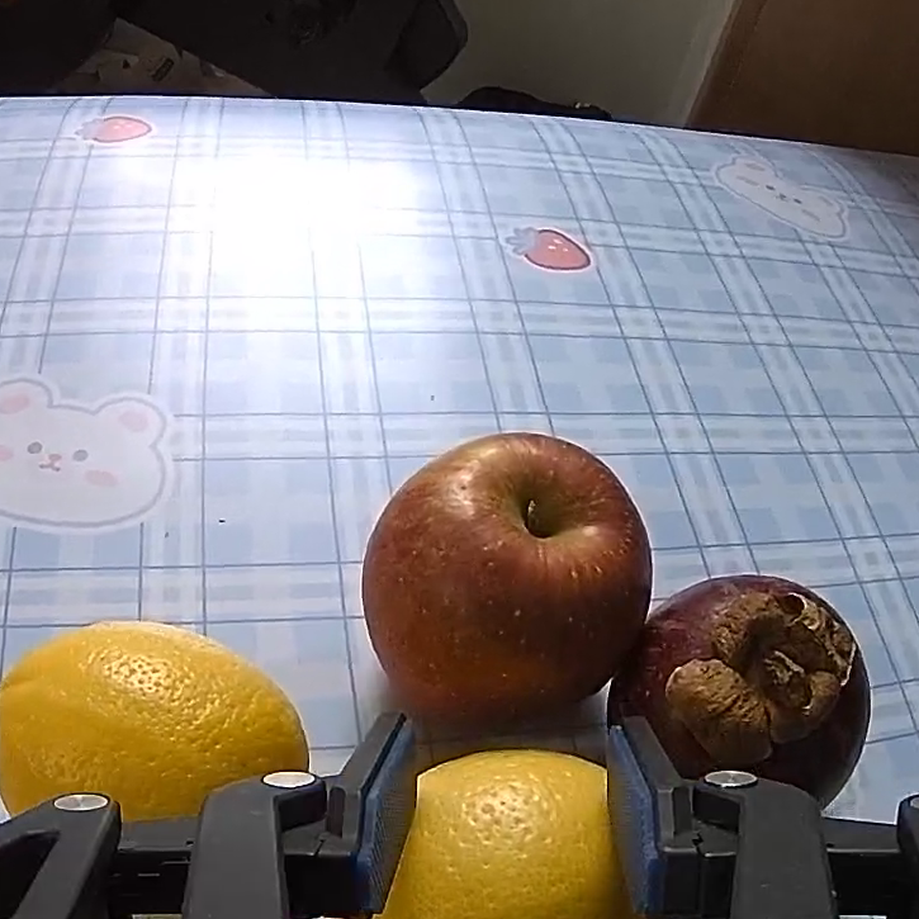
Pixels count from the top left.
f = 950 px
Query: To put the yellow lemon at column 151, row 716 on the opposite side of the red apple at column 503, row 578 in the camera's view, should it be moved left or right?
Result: right
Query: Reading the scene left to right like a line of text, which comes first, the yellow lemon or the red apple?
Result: the yellow lemon
